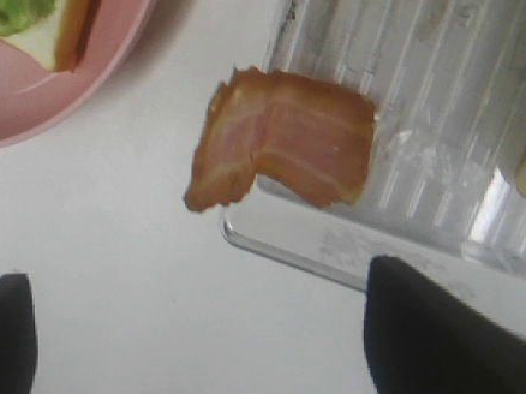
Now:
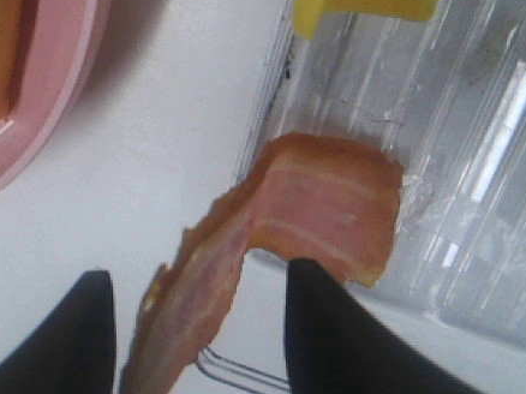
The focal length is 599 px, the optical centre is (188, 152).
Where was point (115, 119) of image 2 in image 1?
[156, 74]
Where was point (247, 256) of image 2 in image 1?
[256, 181]
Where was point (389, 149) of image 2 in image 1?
[365, 93]
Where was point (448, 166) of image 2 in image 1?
[408, 105]
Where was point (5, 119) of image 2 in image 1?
[72, 70]
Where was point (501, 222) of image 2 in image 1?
[448, 150]
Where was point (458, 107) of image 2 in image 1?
[413, 59]
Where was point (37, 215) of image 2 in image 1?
[85, 157]
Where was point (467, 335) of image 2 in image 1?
[428, 248]
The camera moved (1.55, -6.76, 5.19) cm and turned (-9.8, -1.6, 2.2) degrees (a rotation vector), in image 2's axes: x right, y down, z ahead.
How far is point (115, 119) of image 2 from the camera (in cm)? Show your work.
Match in image 1: (156, 74)
Lens distortion: small
Corrected for the turn = (156, 74) rotated by (9.8, 1.6, -2.2) degrees = (167, -32)
Parallax in y = -32 - 119 = -151 px
Pixels from centre = -32 - 152 = -184 px
Depth = (focal length × move down - pixels from centre × move ahead) / parallax = (599 × (-6.76) - (-184) × 5.19) / (-151) = (-4049.24 - (-954.96)) / (-151) = -3094.28 / (-151) = 20.5 cm
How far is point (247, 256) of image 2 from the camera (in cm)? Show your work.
Match in image 1: (256, 181)
Lens distortion: small
Corrected for the turn = (256, 181) rotated by (9.8, 1.6, -2.2) degrees = (273, 75)
Parallax in y = 75 - 256 = -181 px
Pixels from centre = 75 - 152 = -77 px
Depth = (focal length × move down - pixels from centre × move ahead) / parallax = (599 × (-6.76) - (-77) × 5.19) / (-181) = (-4049.24 - (-399.63)) / (-181) = -3649.61 / (-181) = 20.2 cm
